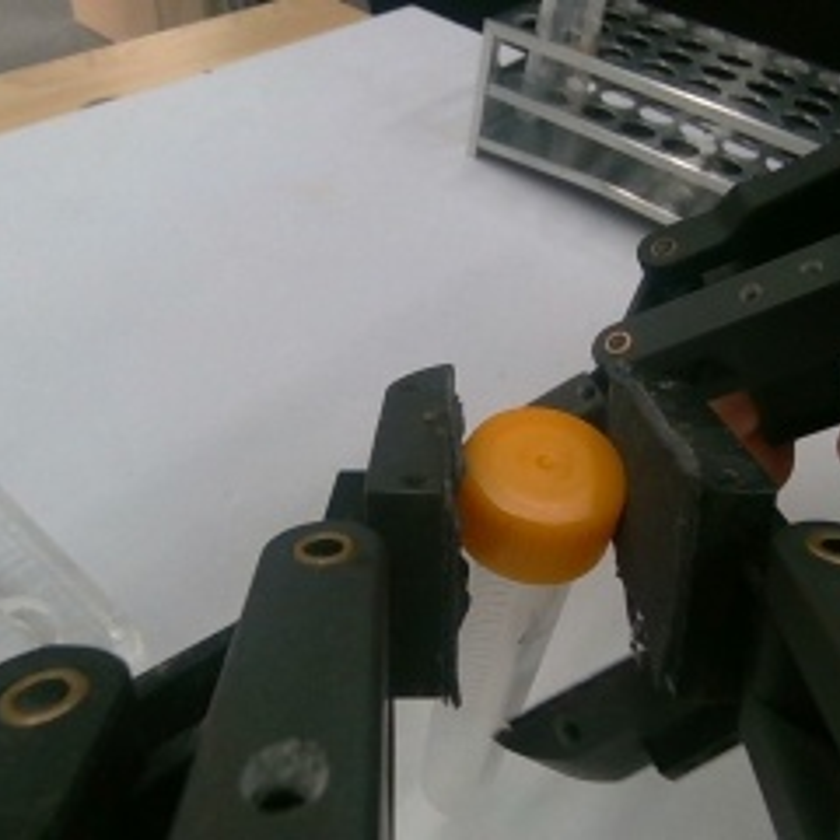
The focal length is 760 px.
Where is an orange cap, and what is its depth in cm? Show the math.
Pixel: (544, 470)
Edges: (528, 583), (554, 410)
Size in the image = √((554 − 528)² + (583 − 410)²) = 175 px
Physical size ≈ 2.2 cm
Distance from the camera = focal length × physical size ÷ size in the image = 760 × 2.2 ÷ 175 = 9.6 cm
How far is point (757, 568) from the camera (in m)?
0.076
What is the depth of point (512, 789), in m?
0.199
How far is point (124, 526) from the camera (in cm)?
23.7
